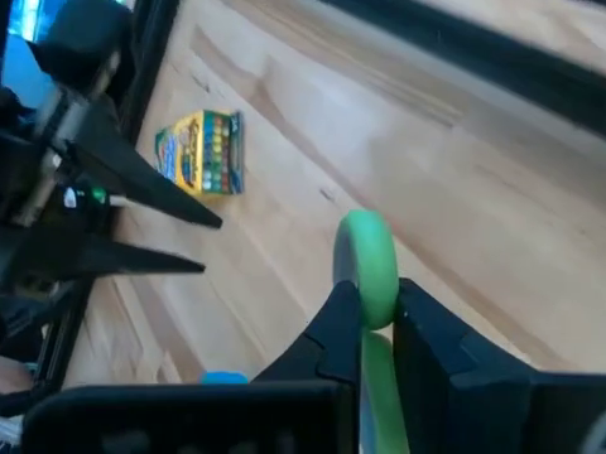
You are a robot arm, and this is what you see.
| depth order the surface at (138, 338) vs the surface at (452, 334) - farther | the surface at (138, 338) |
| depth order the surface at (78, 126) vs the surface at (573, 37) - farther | the surface at (78, 126) |
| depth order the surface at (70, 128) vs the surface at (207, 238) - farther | the surface at (207, 238) |
